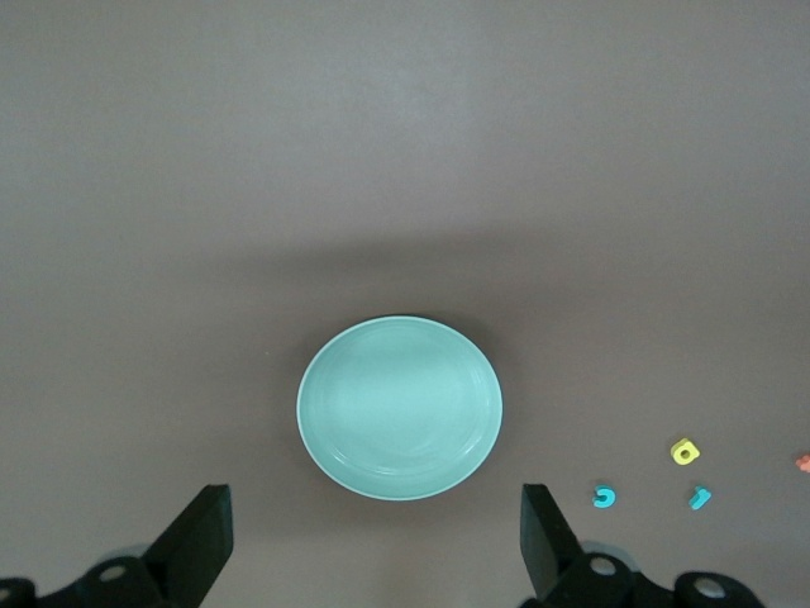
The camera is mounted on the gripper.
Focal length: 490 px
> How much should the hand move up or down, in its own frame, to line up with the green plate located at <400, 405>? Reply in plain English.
Go 64 mm down.
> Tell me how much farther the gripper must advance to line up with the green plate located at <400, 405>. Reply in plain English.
326 mm from the fingertips.
